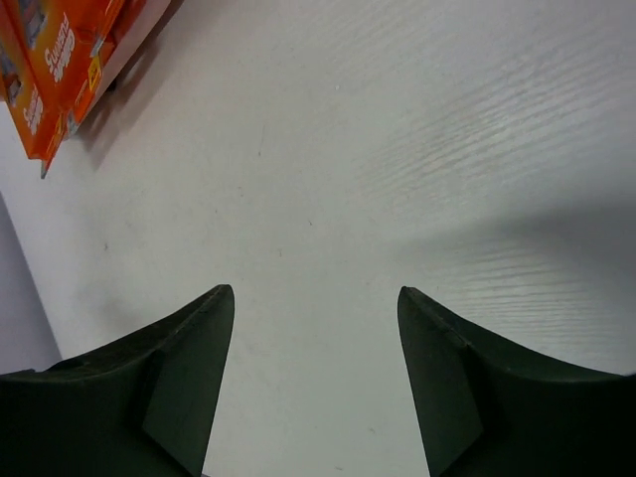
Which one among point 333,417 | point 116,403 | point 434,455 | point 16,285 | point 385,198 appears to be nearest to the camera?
point 116,403

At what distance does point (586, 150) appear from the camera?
0.479 feet

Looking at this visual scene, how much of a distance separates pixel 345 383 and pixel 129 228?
287mm

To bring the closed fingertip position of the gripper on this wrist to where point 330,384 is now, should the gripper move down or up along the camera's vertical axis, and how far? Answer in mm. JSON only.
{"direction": "down", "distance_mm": 83}

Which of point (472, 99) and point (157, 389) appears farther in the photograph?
point (472, 99)

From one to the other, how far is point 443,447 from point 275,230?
19.3 cm

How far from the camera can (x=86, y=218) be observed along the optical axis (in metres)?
0.49

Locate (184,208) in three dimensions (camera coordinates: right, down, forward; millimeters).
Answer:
(-113, -25, 337)

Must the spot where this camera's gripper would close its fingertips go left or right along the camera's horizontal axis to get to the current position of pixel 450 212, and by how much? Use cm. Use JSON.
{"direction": "right", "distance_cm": 6.7}

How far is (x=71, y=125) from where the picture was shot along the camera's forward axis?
333 mm

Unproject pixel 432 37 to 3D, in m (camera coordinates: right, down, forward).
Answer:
(0.052, -0.088, 0.172)

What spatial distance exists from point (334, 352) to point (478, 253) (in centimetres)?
12.1

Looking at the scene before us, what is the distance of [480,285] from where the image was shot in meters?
0.18

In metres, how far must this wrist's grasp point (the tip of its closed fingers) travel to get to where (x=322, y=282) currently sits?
0.10

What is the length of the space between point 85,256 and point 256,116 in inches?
15.59

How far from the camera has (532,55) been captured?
150 mm

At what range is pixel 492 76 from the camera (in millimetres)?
160

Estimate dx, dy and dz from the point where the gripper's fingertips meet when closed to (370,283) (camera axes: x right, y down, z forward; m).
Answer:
(0.034, 0.008, 0.078)

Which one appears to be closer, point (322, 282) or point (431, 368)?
point (431, 368)

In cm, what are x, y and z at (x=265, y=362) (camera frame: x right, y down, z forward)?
(-4.0, 10.0, 31.3)

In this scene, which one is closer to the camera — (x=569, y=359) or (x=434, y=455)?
(x=434, y=455)

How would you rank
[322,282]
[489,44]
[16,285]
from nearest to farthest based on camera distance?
[489,44]
[322,282]
[16,285]

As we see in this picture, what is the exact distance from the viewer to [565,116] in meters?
0.15

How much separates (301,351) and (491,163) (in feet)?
0.60

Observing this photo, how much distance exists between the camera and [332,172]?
22.6cm

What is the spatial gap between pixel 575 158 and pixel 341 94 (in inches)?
4.52

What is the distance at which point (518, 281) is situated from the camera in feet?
0.57
